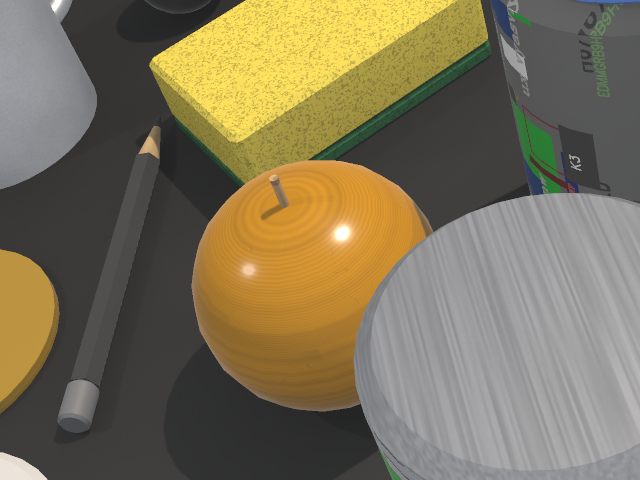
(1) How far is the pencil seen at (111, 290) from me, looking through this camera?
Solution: 15.5 inches from the camera.
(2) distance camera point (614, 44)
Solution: I'd say 10.5 inches.
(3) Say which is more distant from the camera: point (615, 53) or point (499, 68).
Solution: Point (499, 68) is farther.
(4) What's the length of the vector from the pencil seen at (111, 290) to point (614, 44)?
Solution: Looks like 7.8 inches.
